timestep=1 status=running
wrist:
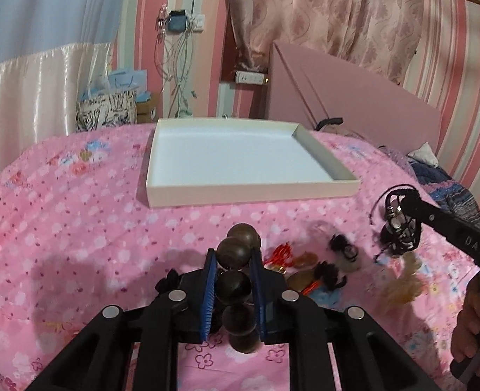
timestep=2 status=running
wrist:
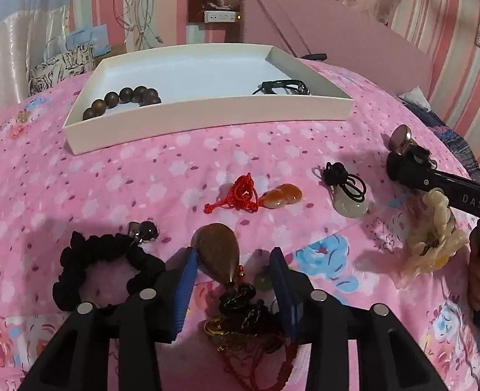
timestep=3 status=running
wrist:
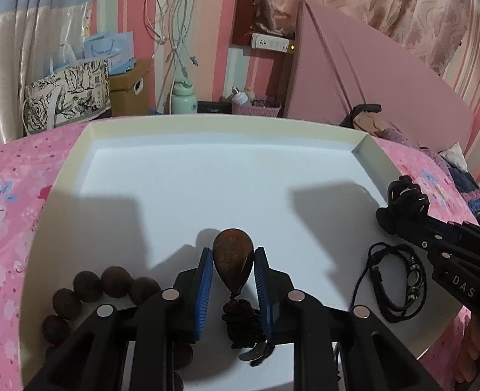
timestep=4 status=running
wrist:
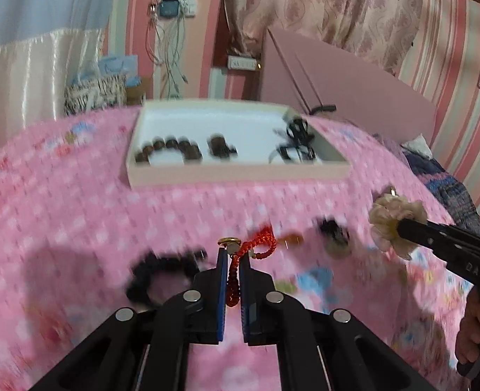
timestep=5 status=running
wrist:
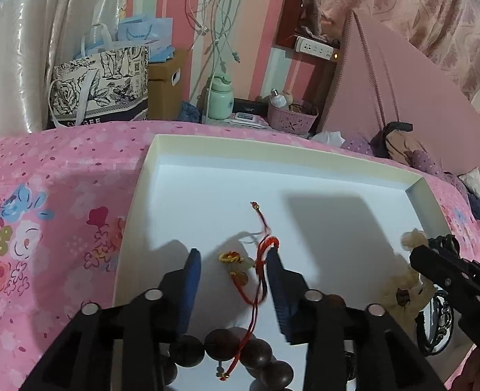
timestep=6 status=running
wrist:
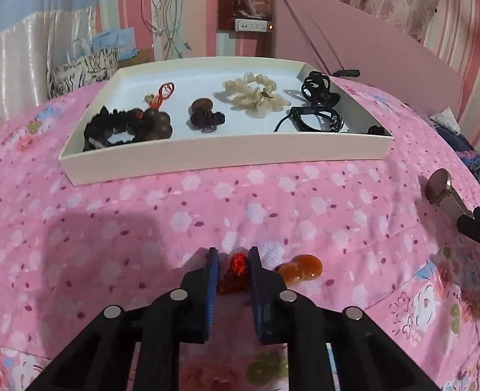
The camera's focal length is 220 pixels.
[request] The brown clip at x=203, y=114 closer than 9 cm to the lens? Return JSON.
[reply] {"value": false}
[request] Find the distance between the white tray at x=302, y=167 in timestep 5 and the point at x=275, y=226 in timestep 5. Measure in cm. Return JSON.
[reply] {"value_cm": 6.8}
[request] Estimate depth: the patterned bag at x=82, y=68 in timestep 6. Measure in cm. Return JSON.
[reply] {"value_cm": 41.9}
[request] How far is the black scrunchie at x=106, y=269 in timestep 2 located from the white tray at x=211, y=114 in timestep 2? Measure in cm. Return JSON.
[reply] {"value_cm": 15.5}
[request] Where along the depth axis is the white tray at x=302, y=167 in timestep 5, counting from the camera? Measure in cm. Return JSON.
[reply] {"value_cm": 19.8}
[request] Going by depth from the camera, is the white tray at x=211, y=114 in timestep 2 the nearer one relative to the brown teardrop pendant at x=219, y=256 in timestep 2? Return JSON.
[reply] {"value": false}
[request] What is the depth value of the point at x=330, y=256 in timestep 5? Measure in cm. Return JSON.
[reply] {"value_cm": 15.8}
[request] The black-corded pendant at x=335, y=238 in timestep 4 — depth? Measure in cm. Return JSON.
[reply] {"value_cm": 22.1}
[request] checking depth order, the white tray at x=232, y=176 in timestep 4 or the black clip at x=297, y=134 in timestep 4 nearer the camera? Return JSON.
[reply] {"value": "white tray"}
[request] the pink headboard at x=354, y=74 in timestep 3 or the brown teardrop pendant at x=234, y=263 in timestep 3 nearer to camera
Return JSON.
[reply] {"value": "brown teardrop pendant"}
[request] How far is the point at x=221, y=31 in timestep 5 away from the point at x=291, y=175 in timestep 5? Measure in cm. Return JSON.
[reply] {"value_cm": 70.3}
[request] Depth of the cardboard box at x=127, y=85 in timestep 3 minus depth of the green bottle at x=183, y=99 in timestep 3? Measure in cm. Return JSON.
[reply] {"value_cm": -23.9}
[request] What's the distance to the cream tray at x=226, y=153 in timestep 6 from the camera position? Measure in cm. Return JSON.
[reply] {"value_cm": 16.6}
